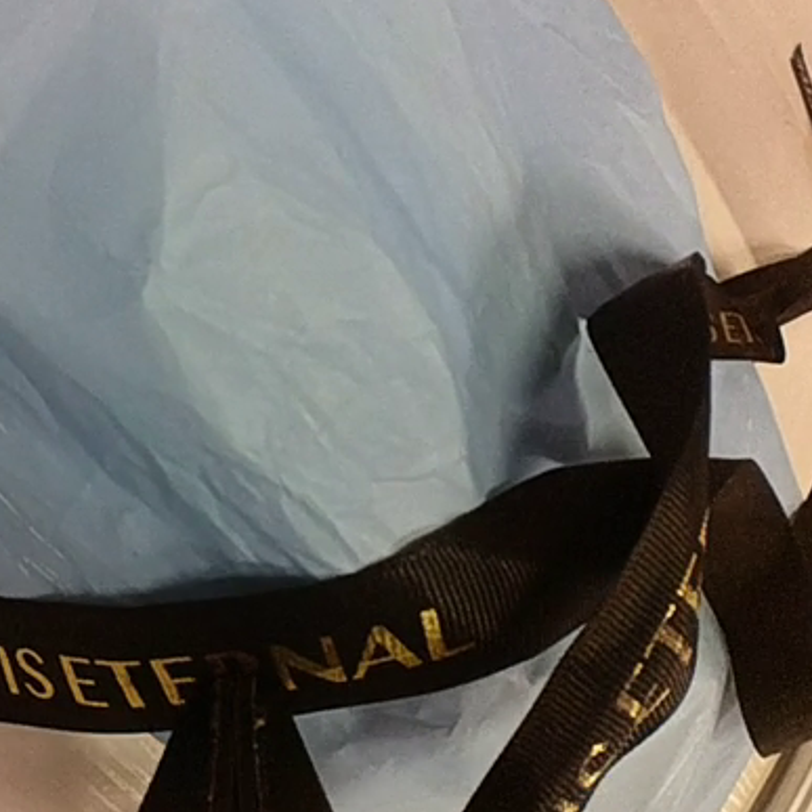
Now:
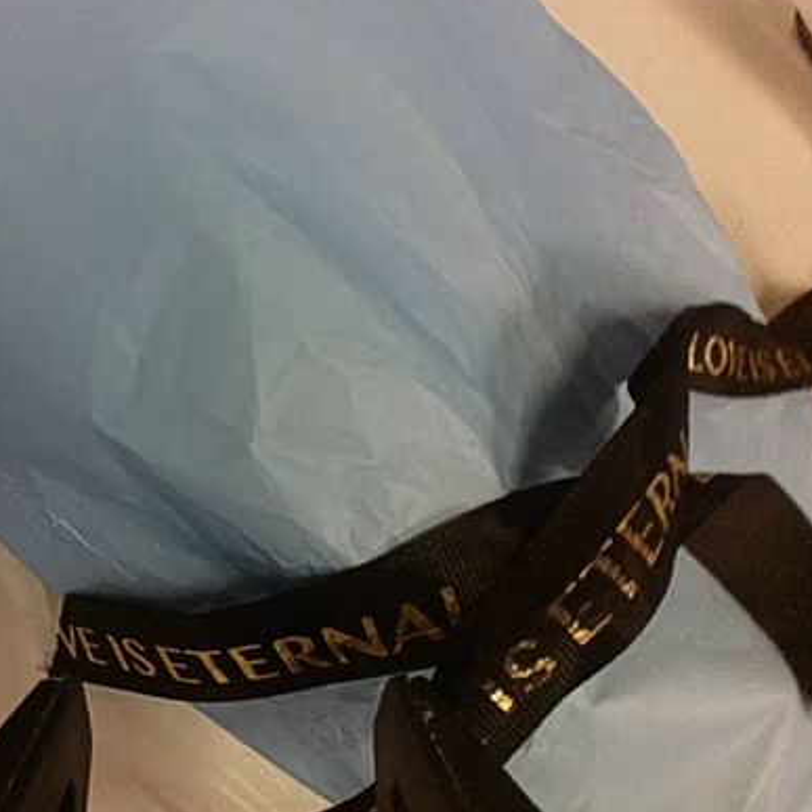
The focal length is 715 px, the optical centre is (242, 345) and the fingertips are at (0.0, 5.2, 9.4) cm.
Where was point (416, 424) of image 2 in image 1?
[365, 298]
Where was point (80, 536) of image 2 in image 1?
out of view
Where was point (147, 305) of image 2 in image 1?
[27, 78]
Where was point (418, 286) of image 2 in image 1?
[388, 129]
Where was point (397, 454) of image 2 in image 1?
[337, 333]
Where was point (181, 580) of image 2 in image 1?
[27, 473]
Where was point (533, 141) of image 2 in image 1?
[512, 23]
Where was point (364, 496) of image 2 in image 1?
[287, 384]
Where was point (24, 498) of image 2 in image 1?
out of view
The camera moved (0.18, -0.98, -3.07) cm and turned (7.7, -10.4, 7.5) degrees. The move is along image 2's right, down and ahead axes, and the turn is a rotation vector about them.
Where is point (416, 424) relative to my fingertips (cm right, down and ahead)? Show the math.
Match in image 1: (365, 298)
Lens distortion: small
Corrected for the turn = (365, 298) rotated by (-7.7, 10.4, -7.5) degrees = (503, 369)
Shift in x = 503 - 416 = 87 px
Pixels from centre = 503 - 242 = 261 px
Depth = (focal length * move right - pixels from centre * move ahead) / shift = (715 * 0.18 - 261 * (-3.07)) / 87 = (128.7 - (-801.27)) / 87 = 929.97 / 87 = 10.7 cm
Right of the camera = (x - centre x) * depth / focal length = (416 - 242) * 10.7 / 715 = 2.6 cm
Down from the camera = (y - centre y) * depth / focal length = (424 - 345) * 10.7 / 715 = 1.2 cm
From the fingertips = (right, down, depth) - fingertips = (2.6, 1.2, 10.7) - (0.0, 5.2, 9.4) = (2.6, -4.0, 1.3) cm
Between the fingers? no
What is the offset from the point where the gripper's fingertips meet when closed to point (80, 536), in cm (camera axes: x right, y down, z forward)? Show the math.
Match in image 1: out of view, so can't triangulate
Estimated depth: about 12.8 cm
Right of the camera = (x - centre x) * depth / focal length = (80 - 242) * 12.8 / 715 = -2.9 cm
Down from the camera = (y - centre y) * depth / focal length = (536 - 345) * 12.8 / 715 = 3.4 cm
From the fingertips = (right, down, depth) - fingertips = (-2.9, 3.4, 12.8) - (0.0, 5.2, 9.4) = (-2.9, -1.8, 3.4) cm
Between the fingers? no
